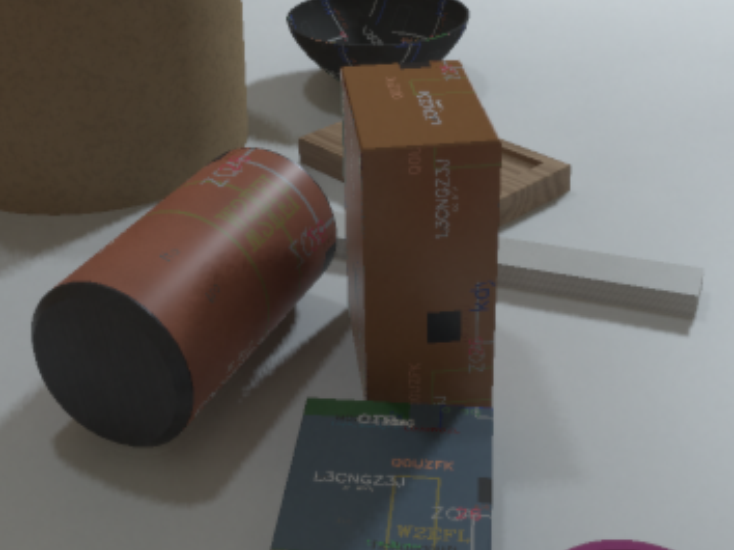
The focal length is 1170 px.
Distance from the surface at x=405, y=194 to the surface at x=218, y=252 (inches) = 2.9 in
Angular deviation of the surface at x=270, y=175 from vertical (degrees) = 67 degrees
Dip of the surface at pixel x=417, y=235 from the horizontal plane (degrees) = 90 degrees
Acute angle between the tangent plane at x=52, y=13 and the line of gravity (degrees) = 1 degree
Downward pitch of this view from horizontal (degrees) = 31 degrees
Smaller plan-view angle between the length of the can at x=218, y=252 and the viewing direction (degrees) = 24 degrees
